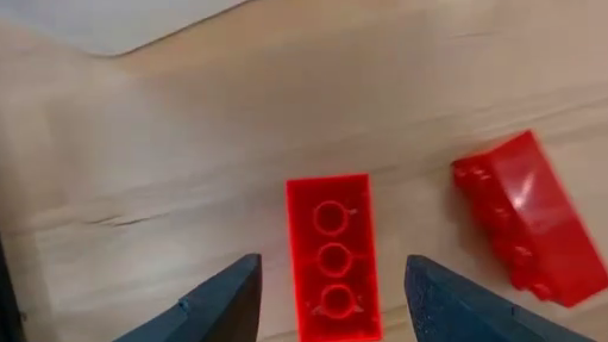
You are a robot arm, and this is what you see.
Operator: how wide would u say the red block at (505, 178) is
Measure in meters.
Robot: About 0.034 meters across.
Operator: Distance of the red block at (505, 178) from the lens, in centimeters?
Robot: 13.6 centimeters or so.
